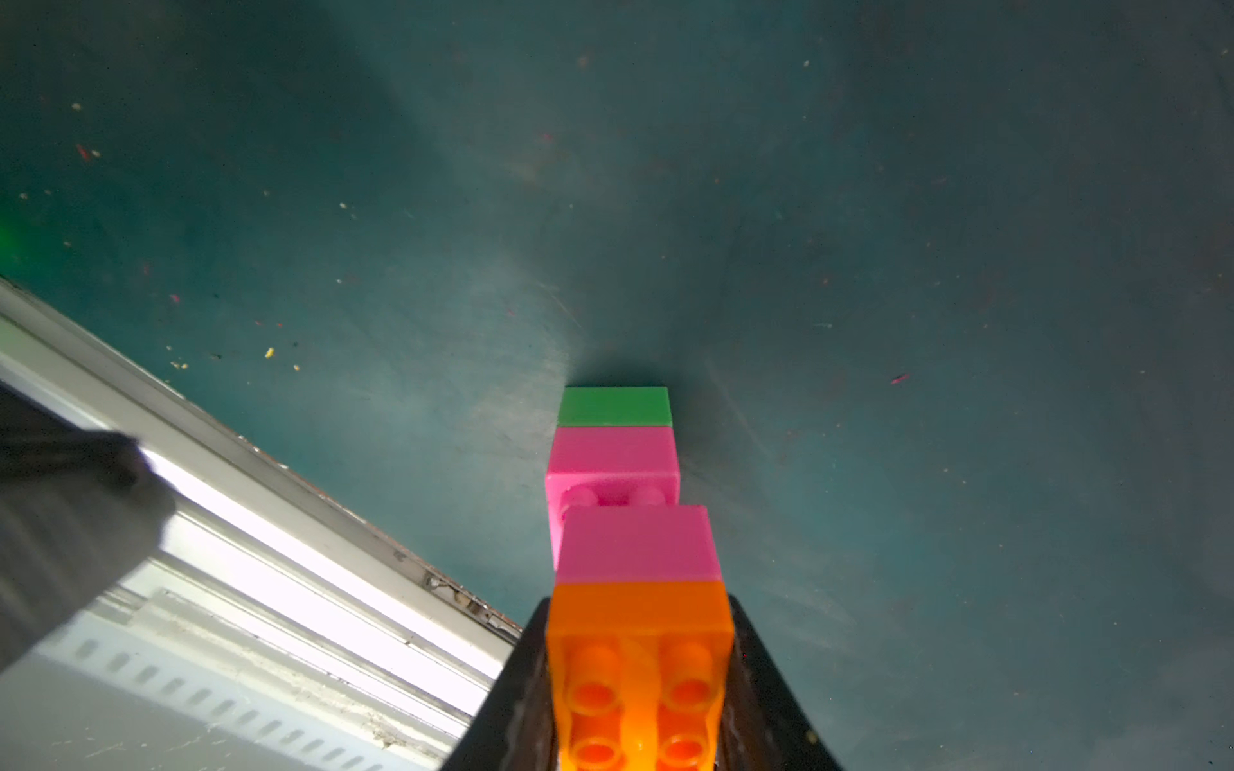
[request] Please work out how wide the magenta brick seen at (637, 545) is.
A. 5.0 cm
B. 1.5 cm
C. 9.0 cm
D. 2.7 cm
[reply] B.
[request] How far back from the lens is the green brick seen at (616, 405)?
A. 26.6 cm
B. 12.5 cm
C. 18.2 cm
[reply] B.
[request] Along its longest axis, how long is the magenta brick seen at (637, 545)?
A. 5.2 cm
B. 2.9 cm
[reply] B.
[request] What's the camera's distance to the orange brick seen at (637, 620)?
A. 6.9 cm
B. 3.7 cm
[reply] A.
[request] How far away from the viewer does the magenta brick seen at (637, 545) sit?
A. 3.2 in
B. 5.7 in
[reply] A.
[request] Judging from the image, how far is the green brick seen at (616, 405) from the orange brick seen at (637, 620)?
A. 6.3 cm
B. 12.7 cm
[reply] A.
